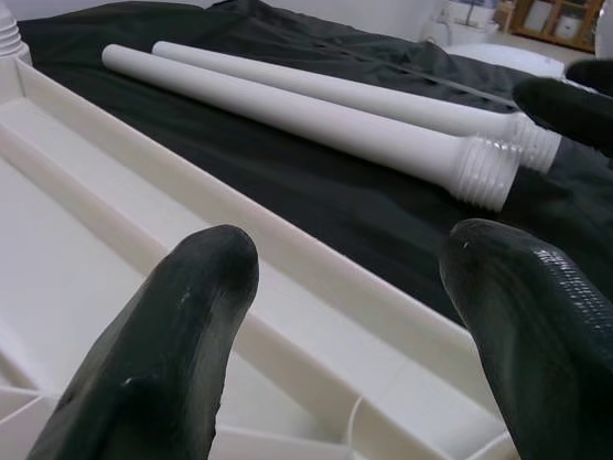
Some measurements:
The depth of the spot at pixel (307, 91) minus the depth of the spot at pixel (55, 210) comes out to 168 millimetres.
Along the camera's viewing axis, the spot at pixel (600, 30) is 634 millimetres out.
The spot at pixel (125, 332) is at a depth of 63 millimetres.
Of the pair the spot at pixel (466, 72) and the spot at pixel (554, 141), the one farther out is the spot at pixel (466, 72).
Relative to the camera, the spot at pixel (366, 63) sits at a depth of 518 millimetres.
